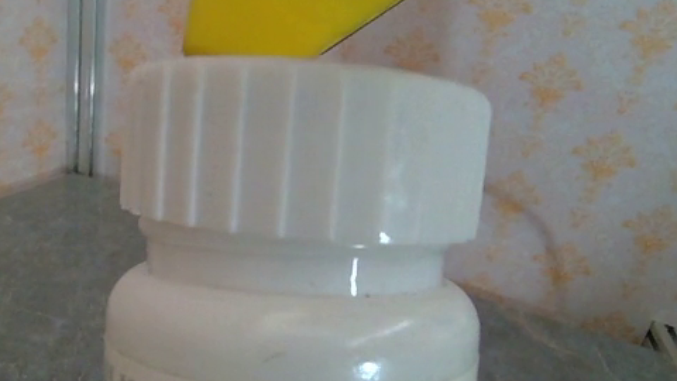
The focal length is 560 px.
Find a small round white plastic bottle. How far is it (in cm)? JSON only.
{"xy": [296, 353], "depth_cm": 4.9}
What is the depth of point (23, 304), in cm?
44.5
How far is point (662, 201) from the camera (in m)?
0.549
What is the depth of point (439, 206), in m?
0.055
